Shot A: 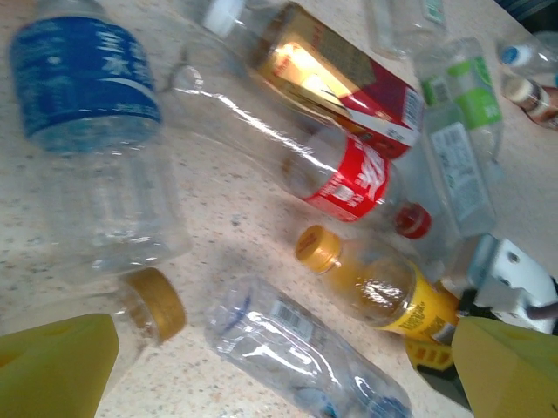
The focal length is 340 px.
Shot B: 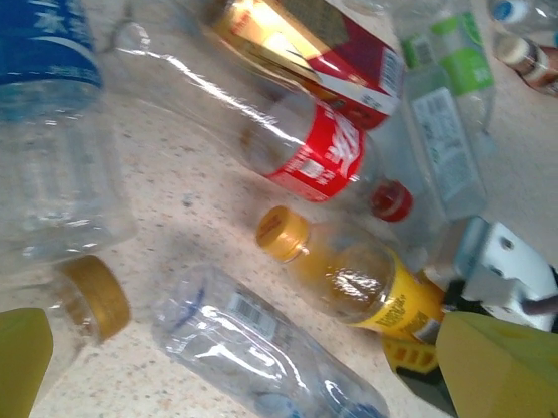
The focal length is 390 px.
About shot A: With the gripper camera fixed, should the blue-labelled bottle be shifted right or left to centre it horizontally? right
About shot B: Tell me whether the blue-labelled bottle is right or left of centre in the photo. left
